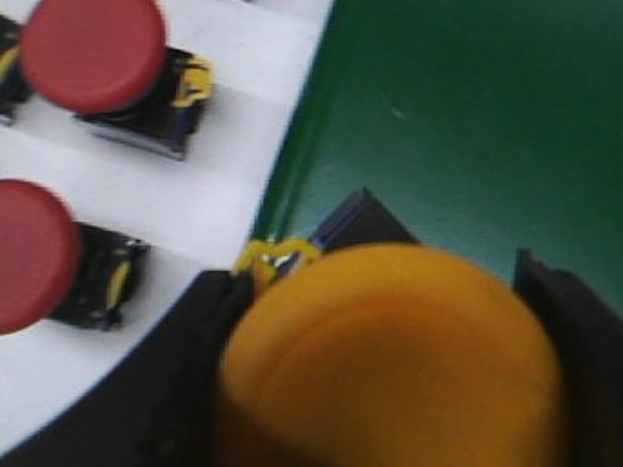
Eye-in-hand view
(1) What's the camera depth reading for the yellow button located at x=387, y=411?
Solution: 9.6 cm
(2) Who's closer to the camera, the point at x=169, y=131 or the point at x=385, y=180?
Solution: the point at x=385, y=180
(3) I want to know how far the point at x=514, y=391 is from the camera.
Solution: 9.6 cm
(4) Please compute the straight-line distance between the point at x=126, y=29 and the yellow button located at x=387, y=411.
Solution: 16.6 cm
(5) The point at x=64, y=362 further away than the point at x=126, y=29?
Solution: yep
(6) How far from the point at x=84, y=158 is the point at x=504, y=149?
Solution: 14.9 cm
